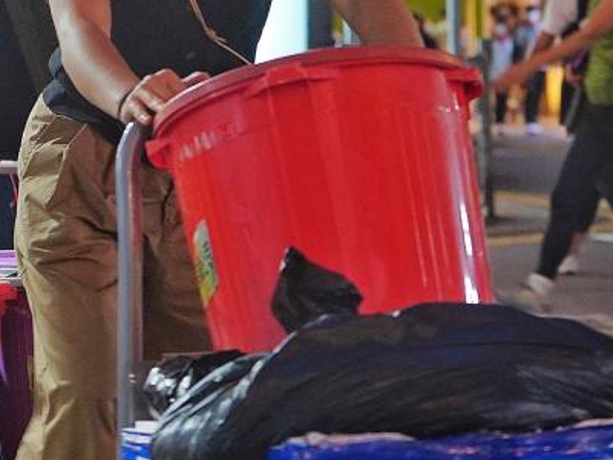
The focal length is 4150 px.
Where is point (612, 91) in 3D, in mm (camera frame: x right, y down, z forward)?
(1426, -647, 19387)

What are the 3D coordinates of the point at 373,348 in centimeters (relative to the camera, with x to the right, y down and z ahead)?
(9, 15, 542)

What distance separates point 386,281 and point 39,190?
62.3 inches

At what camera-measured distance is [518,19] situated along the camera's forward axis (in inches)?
2936

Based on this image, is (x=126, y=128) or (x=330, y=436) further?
(x=126, y=128)

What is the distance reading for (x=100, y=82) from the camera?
6.91 meters

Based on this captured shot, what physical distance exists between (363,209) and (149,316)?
160 centimetres

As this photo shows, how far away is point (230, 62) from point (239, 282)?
127 centimetres

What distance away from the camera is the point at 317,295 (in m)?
5.93

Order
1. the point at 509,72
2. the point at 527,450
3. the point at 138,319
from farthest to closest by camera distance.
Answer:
the point at 509,72, the point at 138,319, the point at 527,450

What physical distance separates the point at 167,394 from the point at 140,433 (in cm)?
18

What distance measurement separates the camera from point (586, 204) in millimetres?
19885

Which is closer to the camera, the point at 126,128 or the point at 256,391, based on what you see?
the point at 256,391

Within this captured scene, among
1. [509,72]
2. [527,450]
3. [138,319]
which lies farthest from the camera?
[509,72]

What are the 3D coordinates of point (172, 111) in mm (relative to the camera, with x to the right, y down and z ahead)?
(-208, -184, 6436)

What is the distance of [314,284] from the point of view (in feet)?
19.5

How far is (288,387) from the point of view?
534 centimetres

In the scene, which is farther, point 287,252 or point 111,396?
point 111,396

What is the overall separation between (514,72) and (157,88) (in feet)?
43.9

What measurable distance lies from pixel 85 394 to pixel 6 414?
4.78ft

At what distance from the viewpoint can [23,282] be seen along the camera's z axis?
305 inches

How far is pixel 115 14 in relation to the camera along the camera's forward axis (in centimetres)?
740

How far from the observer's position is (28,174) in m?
7.69
